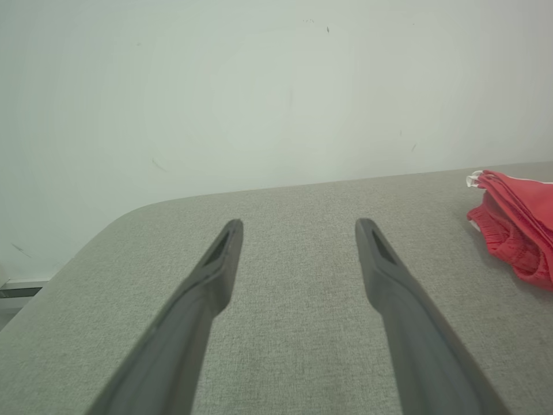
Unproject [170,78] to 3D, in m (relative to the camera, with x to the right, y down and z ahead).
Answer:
(-0.225, -0.276, 0.616)

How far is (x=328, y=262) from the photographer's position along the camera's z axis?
0.296 m

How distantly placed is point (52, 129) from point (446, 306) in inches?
33.54

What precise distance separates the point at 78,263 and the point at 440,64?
0.757 metres

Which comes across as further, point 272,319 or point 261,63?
point 261,63

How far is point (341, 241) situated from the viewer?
32.4 centimetres

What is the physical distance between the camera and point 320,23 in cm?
55.7

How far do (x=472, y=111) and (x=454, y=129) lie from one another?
5.3cm

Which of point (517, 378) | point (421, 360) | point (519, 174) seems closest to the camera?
point (421, 360)

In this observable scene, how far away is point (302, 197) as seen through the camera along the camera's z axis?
44.8cm

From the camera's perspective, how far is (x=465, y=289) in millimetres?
237

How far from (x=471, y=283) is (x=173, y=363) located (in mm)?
277

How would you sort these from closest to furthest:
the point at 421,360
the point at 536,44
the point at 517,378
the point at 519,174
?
the point at 421,360 < the point at 517,378 < the point at 519,174 < the point at 536,44

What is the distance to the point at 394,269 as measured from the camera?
3.31 inches

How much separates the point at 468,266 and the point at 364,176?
17.53 inches

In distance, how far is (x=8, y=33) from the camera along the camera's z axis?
1.954 feet

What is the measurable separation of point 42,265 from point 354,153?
3.138 ft

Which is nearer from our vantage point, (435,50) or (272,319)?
(272,319)

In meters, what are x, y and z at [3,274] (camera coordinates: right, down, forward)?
(-0.835, 0.203, 0.859)

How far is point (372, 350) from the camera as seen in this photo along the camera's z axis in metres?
0.208

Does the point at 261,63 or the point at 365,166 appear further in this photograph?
the point at 365,166

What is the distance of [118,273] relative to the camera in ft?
1.149

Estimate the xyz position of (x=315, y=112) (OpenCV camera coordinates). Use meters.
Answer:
(0.090, -0.212, 0.627)
